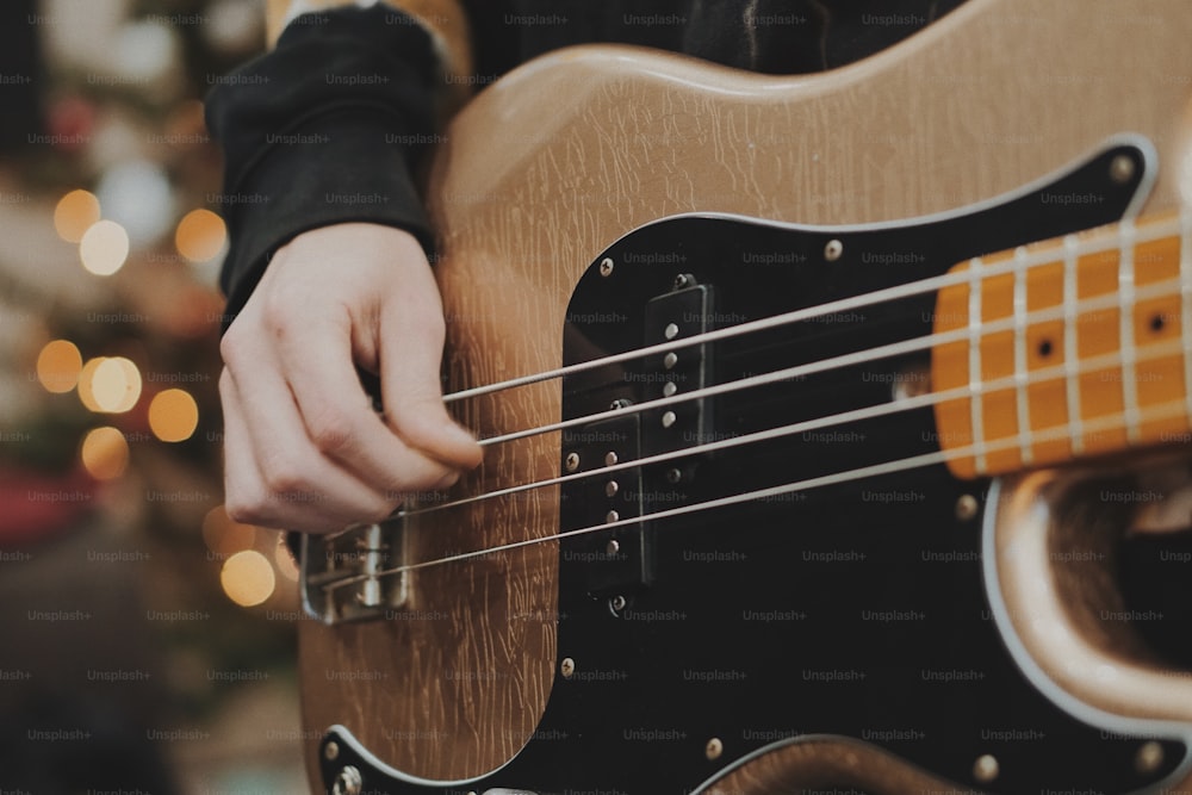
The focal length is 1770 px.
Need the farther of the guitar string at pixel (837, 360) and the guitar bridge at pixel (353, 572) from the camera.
The guitar bridge is the more distant one.
